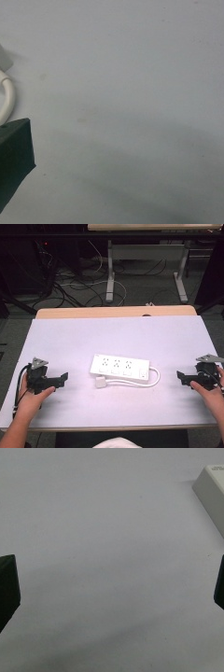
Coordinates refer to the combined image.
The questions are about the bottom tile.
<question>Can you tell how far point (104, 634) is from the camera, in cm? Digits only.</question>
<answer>12.1</answer>
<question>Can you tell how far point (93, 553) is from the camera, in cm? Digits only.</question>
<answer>15.1</answer>
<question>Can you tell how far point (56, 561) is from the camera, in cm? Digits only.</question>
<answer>14.3</answer>
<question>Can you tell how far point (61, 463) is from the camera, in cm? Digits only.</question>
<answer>20.5</answer>
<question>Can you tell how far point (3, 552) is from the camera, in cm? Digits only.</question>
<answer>14.1</answer>
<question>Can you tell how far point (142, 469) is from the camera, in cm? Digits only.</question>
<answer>21.7</answer>
